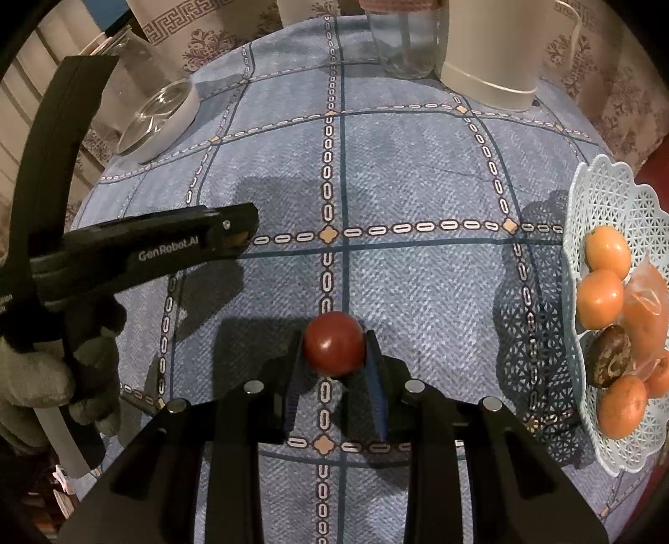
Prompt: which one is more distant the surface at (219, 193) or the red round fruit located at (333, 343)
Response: surface at (219, 193)

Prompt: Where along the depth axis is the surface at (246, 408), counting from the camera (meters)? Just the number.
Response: 0.07

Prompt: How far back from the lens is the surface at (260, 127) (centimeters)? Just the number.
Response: 22

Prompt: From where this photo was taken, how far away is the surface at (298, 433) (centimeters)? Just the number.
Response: 13

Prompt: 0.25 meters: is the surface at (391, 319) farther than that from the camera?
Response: No.

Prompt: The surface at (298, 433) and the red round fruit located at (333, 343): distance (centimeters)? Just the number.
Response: 7

